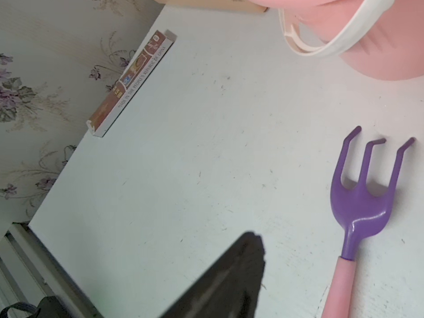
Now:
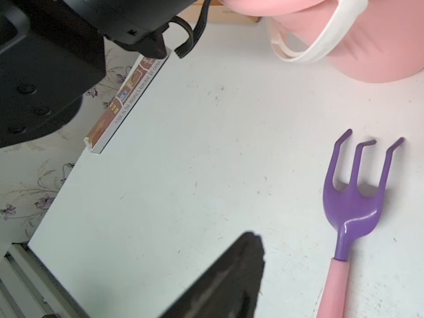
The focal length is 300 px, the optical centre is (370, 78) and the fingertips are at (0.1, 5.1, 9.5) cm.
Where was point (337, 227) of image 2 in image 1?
[344, 225]
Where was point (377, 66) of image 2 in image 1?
[390, 63]
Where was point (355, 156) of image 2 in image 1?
[365, 155]
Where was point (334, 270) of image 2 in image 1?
[341, 269]
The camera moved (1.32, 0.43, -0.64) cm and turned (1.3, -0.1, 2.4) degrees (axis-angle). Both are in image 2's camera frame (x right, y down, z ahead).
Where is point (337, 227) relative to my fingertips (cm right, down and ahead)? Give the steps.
In image 1: (344, 225)
Lens distortion: small
With the camera's turn undone = (344, 225) rotated by (-1.3, 0.1, -2.4) degrees = (351, 234)
Parallax in x = 351 − 337 = 14 px
Pixels from centre = 351 − 370 = -19 px
Depth = (focal length × move right − pixels from centre × move ahead) / parallax = (300 × 1.32 − (-19) × (-0.64)) / 14 = (396 − 12.16) / 14 = 383.84 / 14 = 27.4 cm
Right of the camera ≈ -3.0 cm
Down from the camera ≈ 12.7 cm
From the fingertips = (right, down, depth) − fingertips = (-3.0, 12.7, 27.4) − (0.1, 5.1, 9.5) = (-3.1, 7.6, 17.9) cm
Would closing now pinch that exact spot? no
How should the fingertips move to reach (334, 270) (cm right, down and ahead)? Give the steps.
In image 1: (341, 269)
Lens distortion: small
With the camera's turn undone = (341, 269) rotated by (-1.3, 0.1, -2.4) degrees = (349, 280)
Parallax in x = 349 − 334 = 15 px
Pixels from centre = 349 − 370 = -21 px
Depth = (focal length × move right − pixels from centre × move ahead) / parallax = (300 × 1.32 − (-21) × (-0.64)) / 15 = (396 − 13.44) / 15 = 382.56 / 15 = 25.5 cm
Right of the camera ≈ -3.1 cm
Down from the camera ≈ 15.3 cm
From the fingertips = (right, down, depth) − fingertips = (-3.1, 15.3, 25.5) − (0.1, 5.1, 9.5) = (-3.2, 10.2, 16.0) cm
Would closing now pinch that exact spot? no
